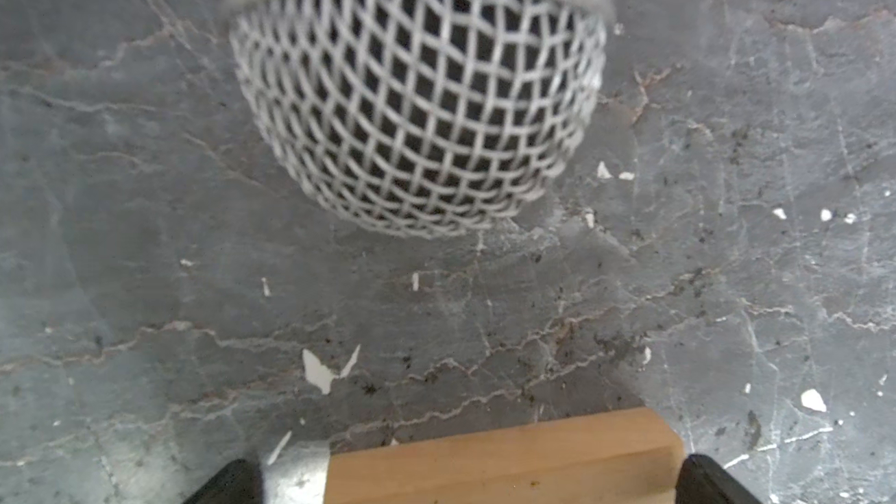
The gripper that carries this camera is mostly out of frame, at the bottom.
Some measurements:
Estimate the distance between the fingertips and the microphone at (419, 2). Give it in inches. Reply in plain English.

Straight-line range from the fingertips to the microphone at (419, 2): 3.4 in.

